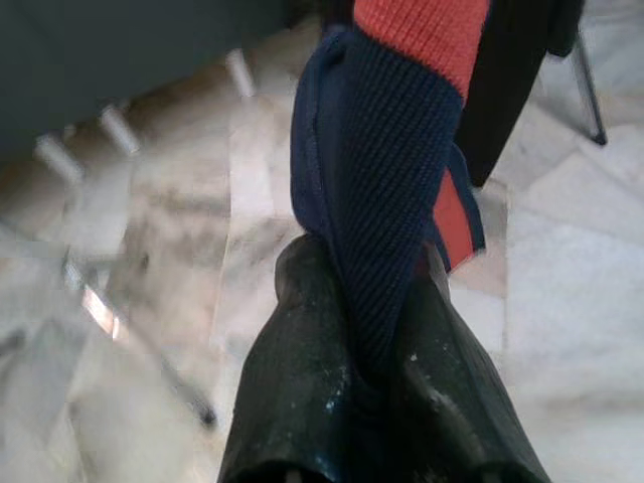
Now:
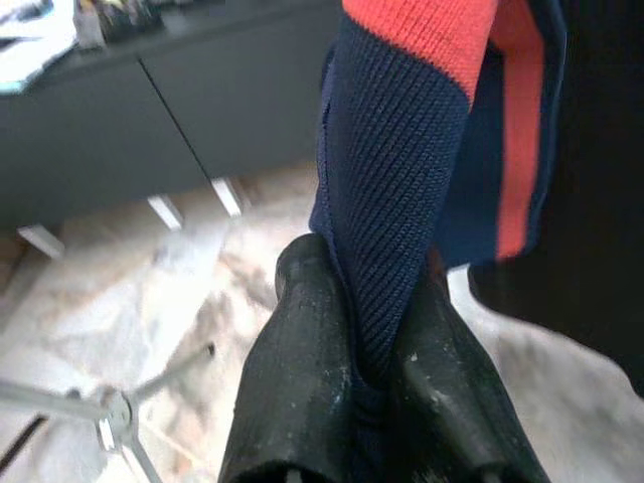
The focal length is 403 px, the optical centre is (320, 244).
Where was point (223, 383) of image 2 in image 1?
[165, 279]
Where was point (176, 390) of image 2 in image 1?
[123, 299]
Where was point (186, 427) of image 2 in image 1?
[141, 321]
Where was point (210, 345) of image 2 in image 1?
[143, 254]
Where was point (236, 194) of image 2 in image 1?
[130, 129]
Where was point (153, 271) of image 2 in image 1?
[67, 218]
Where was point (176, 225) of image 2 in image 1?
[78, 174]
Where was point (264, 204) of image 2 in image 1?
[159, 136]
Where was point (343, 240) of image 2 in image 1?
on the gripper
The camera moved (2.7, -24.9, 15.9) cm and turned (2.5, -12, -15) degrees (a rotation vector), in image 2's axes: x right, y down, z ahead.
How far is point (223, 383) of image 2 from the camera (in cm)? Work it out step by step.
Match in image 1: (165, 279)
Lens distortion: small
Corrected for the turn = (165, 279) rotated by (-2.5, 12, 15) degrees = (249, 266)
Shift in y = 266 − 383 = -117 px
Pixels from centre = 266 − 244 = 22 px
Depth = (focal length × move down − pixels from centre × move ahead) / shift = (403 × (-24.9) − 22 × 15.9) / (-117) = (-10034.7 − 349.8) / (-117) = -10384.5 / (-117) = 88.8 cm
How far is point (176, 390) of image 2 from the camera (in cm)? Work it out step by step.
Match in image 1: (123, 299)
Lens distortion: small
Corrected for the turn = (123, 299) rotated by (-2.5, 12, 15) degrees = (209, 273)
Shift in y = 273 − 390 = -117 px
Pixels from centre = 273 − 244 = 29 px
Depth = (focal length × move down − pixels from centre × move ahead) / shift = (403 × (-24.9) − 29 × 15.9) / (-117) = (-10034.7 − 461.1) / (-117) = -10495.8 / (-117) = 89.7 cm
